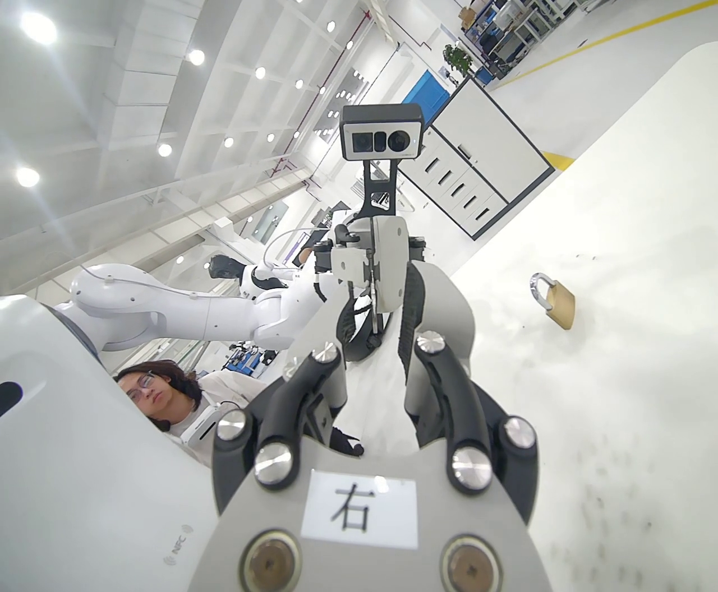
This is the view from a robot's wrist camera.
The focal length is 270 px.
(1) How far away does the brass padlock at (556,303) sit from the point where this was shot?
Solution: Somewhere near 27.6 centimetres.
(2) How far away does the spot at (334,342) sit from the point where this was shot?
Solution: Somewhere near 9.4 centimetres.
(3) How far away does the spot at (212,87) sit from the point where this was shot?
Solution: Somewhere near 379.6 centimetres.
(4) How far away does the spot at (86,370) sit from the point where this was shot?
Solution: Somewhere near 28.9 centimetres.
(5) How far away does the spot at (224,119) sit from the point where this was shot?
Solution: Somewhere near 441.2 centimetres.
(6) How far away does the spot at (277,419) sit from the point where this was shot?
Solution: Somewhere near 6.6 centimetres.
